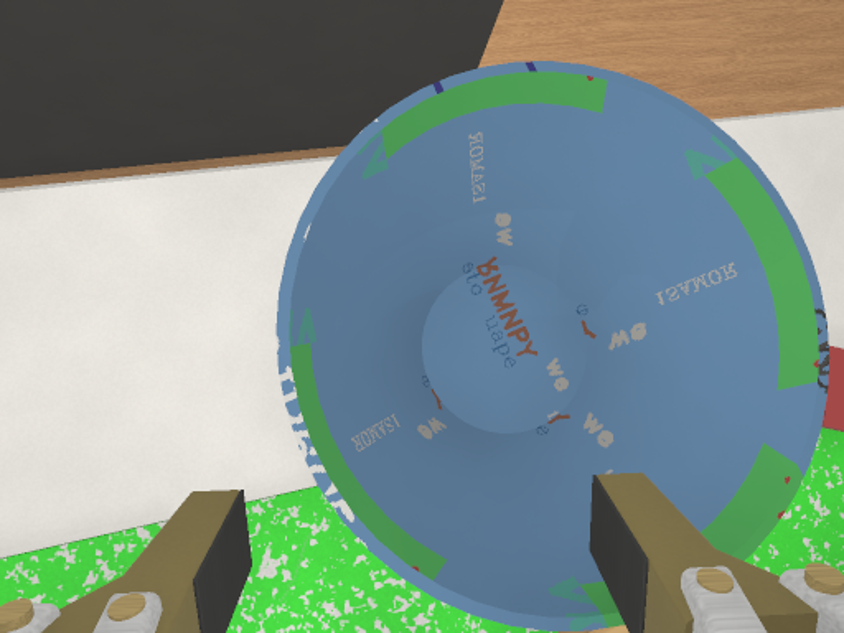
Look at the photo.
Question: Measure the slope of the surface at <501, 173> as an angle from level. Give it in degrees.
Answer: 56°.

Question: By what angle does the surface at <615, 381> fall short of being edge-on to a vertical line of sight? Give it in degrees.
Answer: 36°.

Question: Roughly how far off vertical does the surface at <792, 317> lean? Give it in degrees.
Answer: 26°.

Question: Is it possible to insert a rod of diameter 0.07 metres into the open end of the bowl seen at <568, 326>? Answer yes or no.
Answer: Yes.

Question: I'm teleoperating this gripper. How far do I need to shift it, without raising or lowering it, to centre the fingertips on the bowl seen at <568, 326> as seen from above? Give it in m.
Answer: 0.05 metres.

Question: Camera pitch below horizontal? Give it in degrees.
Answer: 79°.

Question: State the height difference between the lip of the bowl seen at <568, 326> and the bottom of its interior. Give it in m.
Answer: 0.05 metres.

